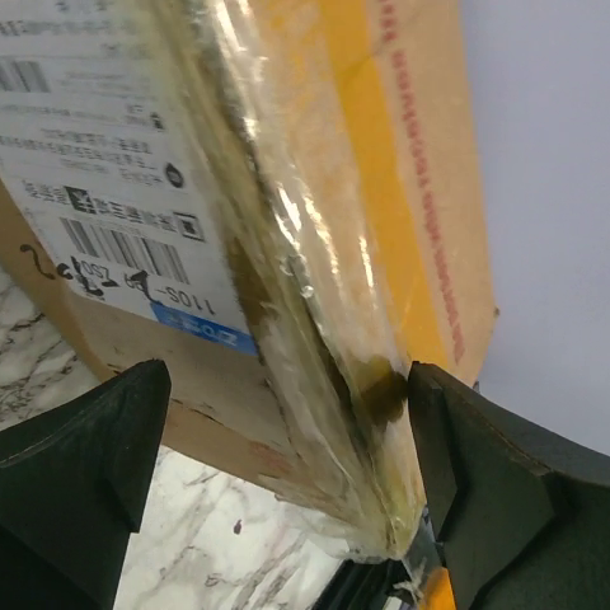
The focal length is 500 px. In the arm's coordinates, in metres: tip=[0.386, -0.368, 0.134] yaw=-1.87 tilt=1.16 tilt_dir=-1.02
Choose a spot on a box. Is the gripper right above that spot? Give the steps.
Box: at (289, 181)
Going straight down, the gripper lands at: (286, 374)
Offset right in the image ≈ -0.033 m
Offset up in the image ≈ 0.050 m
Image right, in the arm's axes = (cos(yaw), sin(yaw)) = (cos(-1.87), sin(-1.87)) = (-0.295, -0.956)
Image up, in the arm's axes = (-sin(yaw), cos(yaw)) = (0.956, -0.295)
Move = offset right × image right + offset up × image up = -0.033 × (-0.295, -0.956) + 0.050 × (0.956, -0.295) = (0.058, 0.017) m
Goal = tip + move = (0.386, -0.368) + (0.058, 0.017) = (0.444, -0.351) m
Length of the move = √(0.058² + 0.017²) = 0.060 m
Lined up (within 0.02 m)? 0.060 ≥ 0.02, so no
